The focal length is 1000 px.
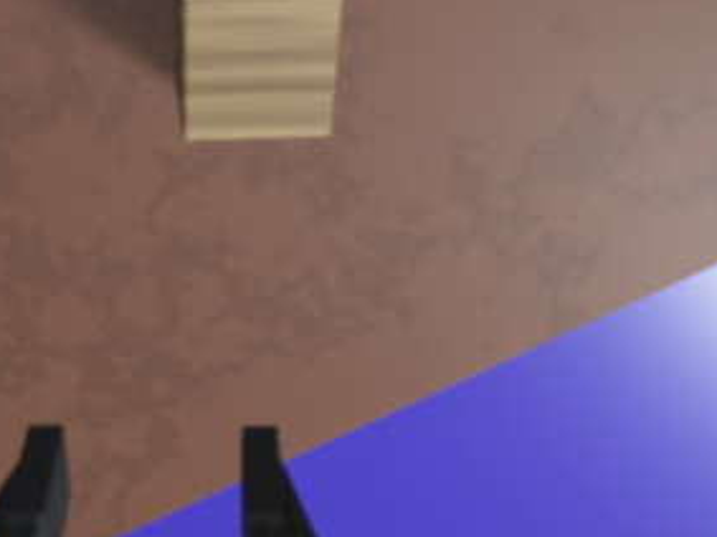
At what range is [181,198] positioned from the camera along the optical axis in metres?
0.30

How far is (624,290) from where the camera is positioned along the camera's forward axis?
0.36 metres

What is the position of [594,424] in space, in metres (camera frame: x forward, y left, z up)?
(0.395, -0.088, -0.060)

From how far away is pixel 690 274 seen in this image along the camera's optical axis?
362 millimetres

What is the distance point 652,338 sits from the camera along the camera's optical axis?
1.236 feet

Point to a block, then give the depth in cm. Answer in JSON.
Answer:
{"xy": [254, 41], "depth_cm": 24.4}

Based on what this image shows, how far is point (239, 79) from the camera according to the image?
24.8cm

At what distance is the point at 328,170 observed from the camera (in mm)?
311

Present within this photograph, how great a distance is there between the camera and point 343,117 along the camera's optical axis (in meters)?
0.30

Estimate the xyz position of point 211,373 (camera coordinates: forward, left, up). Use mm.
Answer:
(344, 51, -37)

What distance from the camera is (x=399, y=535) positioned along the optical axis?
40.9cm
